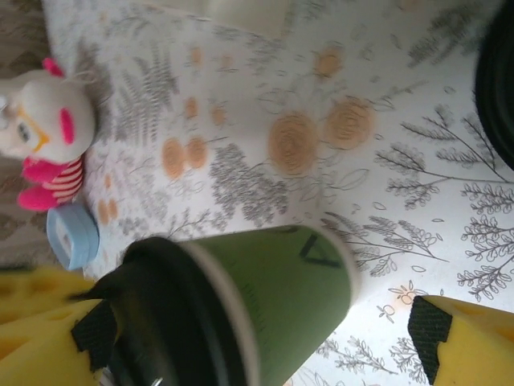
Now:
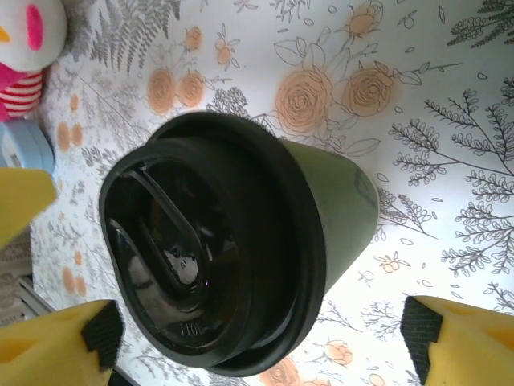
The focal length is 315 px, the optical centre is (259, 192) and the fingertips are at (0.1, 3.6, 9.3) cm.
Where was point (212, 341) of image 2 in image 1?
out of view
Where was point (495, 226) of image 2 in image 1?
[505, 239]
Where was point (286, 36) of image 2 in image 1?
[265, 89]
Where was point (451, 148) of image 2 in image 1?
[438, 165]
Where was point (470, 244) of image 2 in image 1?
[484, 262]
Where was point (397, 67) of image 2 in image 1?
[367, 97]
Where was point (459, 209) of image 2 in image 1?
[463, 226]
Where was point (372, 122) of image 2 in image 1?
[357, 153]
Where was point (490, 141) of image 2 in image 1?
[475, 152]
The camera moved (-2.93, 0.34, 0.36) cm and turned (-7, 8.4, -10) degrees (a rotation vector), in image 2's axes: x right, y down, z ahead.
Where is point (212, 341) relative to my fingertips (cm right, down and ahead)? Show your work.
Match in image 1: out of view, so can't triangulate
Estimated depth ~ 9.5 cm
Right of the camera = (x - centre x) * depth / focal length = (212 - 259) * 9.5 / 315 = -1.4 cm
Down from the camera = (y - centre y) * depth / focal length = (341 - 192) * 9.5 / 315 = 4.5 cm
Offset = (right, down, depth) - fingertips = (-1.4, 4.5, 9.5) - (0.1, 3.6, 9.3) = (-1.5, 0.9, 0.2) cm
Is that point where the fingertips would close? yes
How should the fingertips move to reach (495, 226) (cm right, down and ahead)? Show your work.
Match in image 1: (505, 239)
Lens distortion: small
With the camera's turn undone = (505, 239) rotated by (7, -8.4, 10) degrees = (428, 231)
Disparity in x = 428 - 495 = -67 px
Pixels from centre = 428 - 259 = 169 px
Depth = (focal length * move right - pixels from centre * move ahead) / disparity = (315 * (-2.93) - 169 * 0.36) / (-67) = (-922.95 - 60.84) / (-67) = -983.79 / (-67) = 14.7 cm
Right of the camera ~ 11.2 cm
Down from the camera ~ 1.6 cm
Offset = (right, down, depth) - fingertips = (11.2, 1.6, 14.7) - (0.1, 3.6, 9.3) = (11.1, -2.0, 5.4) cm
Is that point where the fingertips would close? no
